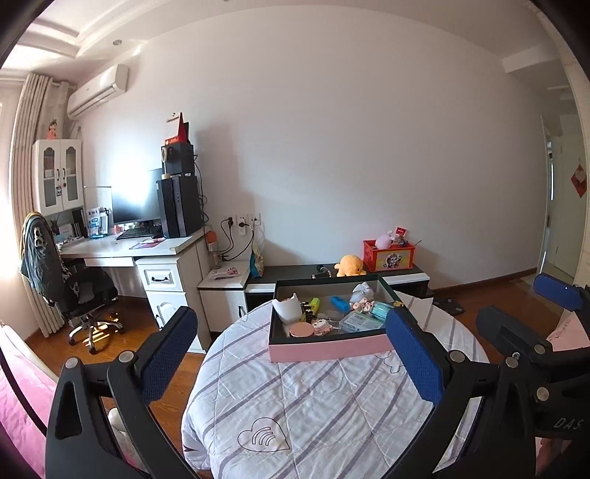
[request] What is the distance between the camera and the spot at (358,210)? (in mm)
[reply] Roughly 1541 millimetres.
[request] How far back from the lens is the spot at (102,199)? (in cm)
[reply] Close to 156.3 centimetres.
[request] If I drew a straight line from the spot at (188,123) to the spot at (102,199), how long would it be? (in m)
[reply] I'd say 1.179 metres.
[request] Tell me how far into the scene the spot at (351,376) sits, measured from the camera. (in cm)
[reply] It's roughly 32.5 centimetres from the lens.
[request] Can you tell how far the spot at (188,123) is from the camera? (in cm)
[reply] I'd estimate 126.9 centimetres.
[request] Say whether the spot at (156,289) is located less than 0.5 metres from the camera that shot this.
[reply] no
